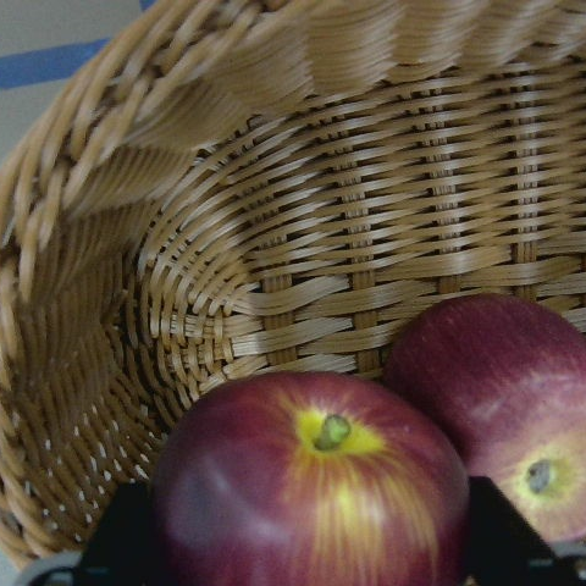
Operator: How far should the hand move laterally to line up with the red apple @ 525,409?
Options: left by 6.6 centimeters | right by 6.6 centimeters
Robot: right by 6.6 centimeters
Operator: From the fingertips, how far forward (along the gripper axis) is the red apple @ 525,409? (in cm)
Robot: 0.7 centimeters
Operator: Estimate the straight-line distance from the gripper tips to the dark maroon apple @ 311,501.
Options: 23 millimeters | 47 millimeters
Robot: 47 millimeters
